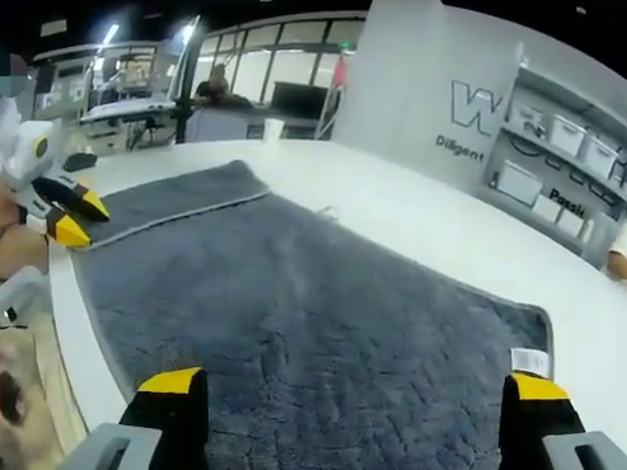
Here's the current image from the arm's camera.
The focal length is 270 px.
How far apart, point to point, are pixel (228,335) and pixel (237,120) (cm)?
I'd say 242 centimetres.

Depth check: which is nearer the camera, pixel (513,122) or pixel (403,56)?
I'd say pixel (513,122).

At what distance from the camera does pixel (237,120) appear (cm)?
Roughly 223 centimetres from the viewpoint.

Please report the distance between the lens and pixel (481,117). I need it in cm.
207 centimetres, roughly.

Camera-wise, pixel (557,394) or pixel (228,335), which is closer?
pixel (557,394)

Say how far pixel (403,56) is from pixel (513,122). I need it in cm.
Around 140 centimetres.

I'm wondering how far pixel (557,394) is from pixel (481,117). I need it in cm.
Roughly 280 centimetres in a straight line.

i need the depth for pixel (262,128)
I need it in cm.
Close to 235 centimetres.

